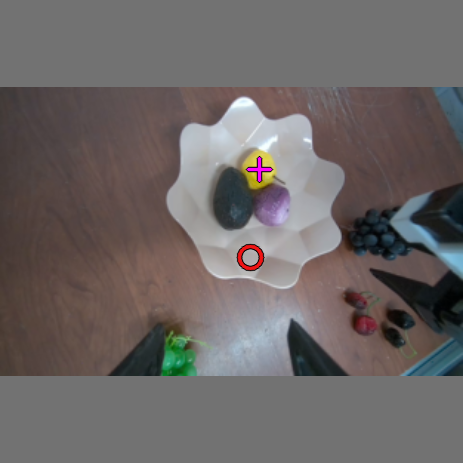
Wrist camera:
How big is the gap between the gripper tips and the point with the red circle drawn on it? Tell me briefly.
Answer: 15.4 cm away.
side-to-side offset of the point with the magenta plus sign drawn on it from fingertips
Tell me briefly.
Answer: Something like 5.0 cm right.
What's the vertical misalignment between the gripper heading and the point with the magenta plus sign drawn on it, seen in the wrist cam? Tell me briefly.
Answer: You need 6.3 cm up.
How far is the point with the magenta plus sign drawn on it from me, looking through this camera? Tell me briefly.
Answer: It's 24.1 cm away.
